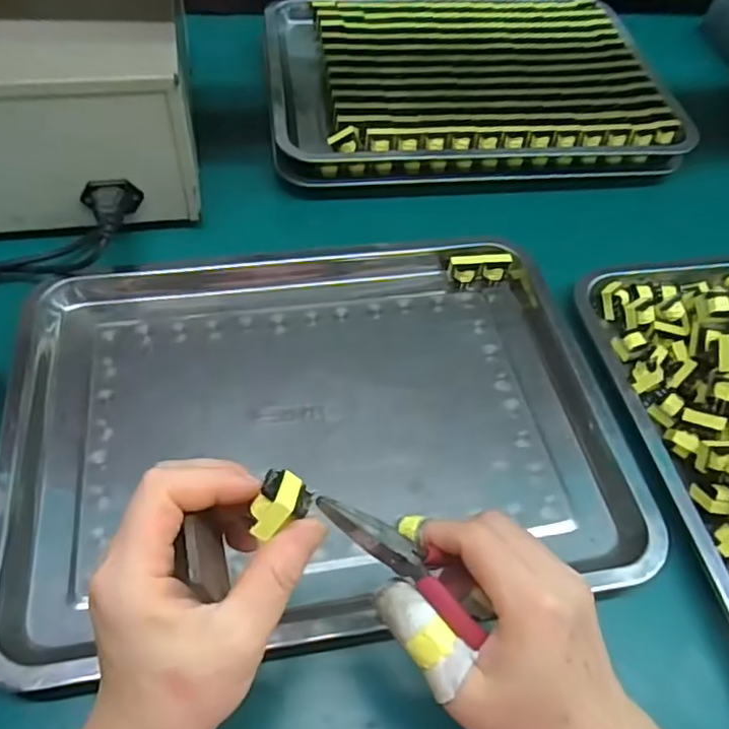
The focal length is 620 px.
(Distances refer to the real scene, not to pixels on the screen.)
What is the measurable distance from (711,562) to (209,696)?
0.301 metres

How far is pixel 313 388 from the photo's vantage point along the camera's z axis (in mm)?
445

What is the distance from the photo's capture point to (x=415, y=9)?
0.676 m

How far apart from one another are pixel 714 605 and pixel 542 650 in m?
0.176

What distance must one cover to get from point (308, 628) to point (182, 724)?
158mm

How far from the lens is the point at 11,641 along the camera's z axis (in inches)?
12.57

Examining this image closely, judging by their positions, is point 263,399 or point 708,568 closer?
point 708,568

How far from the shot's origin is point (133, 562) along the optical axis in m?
0.216

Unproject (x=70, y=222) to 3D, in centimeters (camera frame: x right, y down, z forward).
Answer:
(-23.5, -11.3, 49.4)

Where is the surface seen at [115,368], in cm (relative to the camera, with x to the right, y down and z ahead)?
(-17.8, 0.3, 44.0)

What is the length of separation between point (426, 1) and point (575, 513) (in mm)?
572

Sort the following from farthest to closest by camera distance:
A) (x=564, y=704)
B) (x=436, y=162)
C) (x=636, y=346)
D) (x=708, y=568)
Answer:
1. (x=436, y=162)
2. (x=636, y=346)
3. (x=708, y=568)
4. (x=564, y=704)

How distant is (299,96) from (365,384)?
313 mm

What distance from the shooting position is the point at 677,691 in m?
0.344

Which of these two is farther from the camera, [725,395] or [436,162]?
[436,162]

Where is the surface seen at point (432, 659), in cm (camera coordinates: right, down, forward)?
(2.7, 11.9, 25.0)

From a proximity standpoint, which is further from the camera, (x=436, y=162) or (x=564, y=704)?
(x=436, y=162)

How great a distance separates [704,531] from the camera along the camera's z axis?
37.9 centimetres

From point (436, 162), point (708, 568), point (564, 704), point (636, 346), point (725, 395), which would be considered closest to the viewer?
point (564, 704)

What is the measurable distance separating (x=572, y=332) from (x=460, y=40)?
0.356 meters

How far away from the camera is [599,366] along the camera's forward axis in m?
0.452

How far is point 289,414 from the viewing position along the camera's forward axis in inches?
16.91

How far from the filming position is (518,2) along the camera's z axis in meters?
0.696
